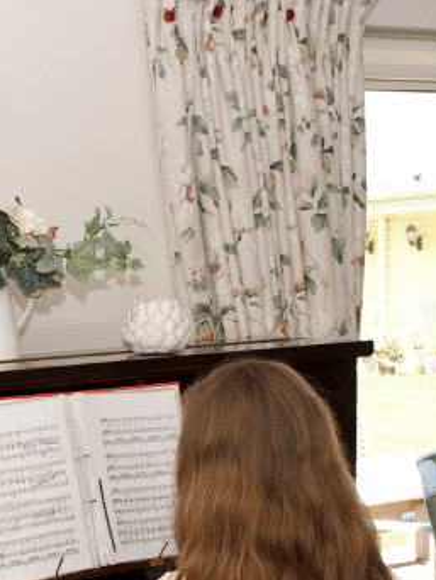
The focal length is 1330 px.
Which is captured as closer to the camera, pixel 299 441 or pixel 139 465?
pixel 299 441

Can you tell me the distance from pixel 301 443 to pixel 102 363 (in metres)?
0.79

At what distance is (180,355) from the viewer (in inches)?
107

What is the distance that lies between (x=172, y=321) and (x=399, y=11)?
4.86 feet

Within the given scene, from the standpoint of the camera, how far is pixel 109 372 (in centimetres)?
255

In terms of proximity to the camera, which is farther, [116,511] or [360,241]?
[360,241]

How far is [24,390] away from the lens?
2.46 m

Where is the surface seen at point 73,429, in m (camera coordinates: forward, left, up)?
(2.45, 0.27, -0.26)

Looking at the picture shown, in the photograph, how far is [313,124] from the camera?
3546 mm

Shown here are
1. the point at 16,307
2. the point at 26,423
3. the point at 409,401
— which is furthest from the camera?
the point at 409,401

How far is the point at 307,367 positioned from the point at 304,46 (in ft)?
3.19

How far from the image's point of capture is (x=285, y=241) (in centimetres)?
350

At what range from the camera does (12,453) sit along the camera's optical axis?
235cm

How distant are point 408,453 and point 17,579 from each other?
2232mm

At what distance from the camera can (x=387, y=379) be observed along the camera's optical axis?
425 centimetres

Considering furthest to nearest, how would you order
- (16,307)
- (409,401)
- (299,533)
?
(409,401) → (16,307) → (299,533)

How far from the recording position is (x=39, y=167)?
3.15 meters

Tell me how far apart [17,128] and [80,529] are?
1.11m

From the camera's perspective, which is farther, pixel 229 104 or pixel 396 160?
pixel 396 160

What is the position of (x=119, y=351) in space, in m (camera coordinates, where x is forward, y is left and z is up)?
(3.08, 0.23, -0.14)

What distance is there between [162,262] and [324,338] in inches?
19.9

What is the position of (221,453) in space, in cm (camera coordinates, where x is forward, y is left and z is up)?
(181, -1, -22)

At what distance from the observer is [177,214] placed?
10.8 ft
